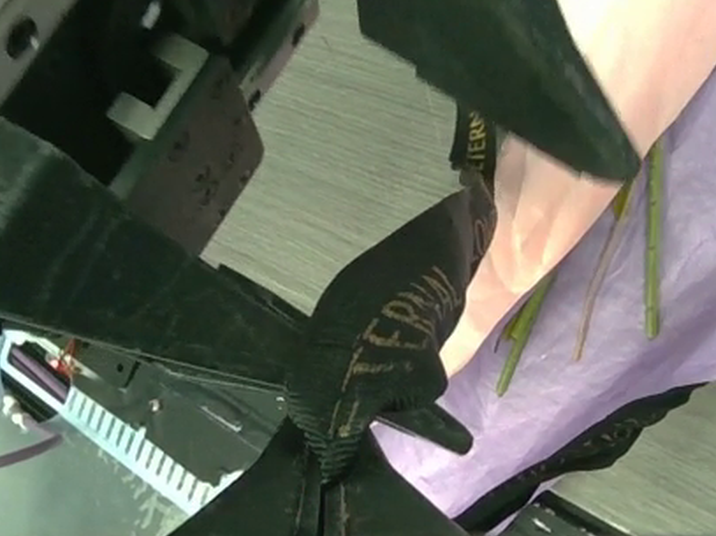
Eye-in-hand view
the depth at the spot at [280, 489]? Close to 95 millimeters.
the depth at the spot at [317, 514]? Close to 89 millimeters.
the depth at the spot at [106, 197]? Close to 101 millimeters.
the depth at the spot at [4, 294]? Close to 92 millimeters.
